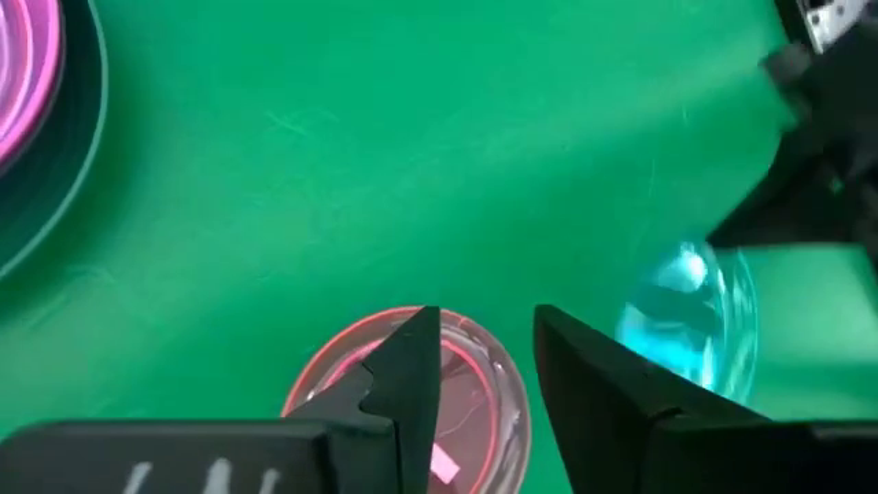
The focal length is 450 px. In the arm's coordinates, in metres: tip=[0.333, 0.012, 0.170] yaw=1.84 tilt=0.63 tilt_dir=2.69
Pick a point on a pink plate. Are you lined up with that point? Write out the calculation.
Pink plate: at (469, 413)
Spot straight below the gripper: (335, 313)
Error right in the image ~ 0.086 m
Error up in the image ~ -0.065 m
Image right, in the arm's axes = (cos(yaw), sin(yaw)) = (cos(1.84), sin(1.84)) = (-0.266, 0.964)
Image up, in the arm's axes = (-sin(yaw), cos(yaw)) = (-0.964, -0.266)
Move = error right * image right + error up * image up = 0.086 * (-0.266, 0.964) + (-0.065) * (-0.964, -0.266) = (0.040, 0.100) m
Goal = tip + move = (0.333, 0.012) + (0.040, 0.100) = (0.373, 0.112) m
Distance to move = sqrt(0.040**2 + 0.100**2) = 0.108 m
Lined up (within 0.02 m)? 0.108 >= 0.02, so no
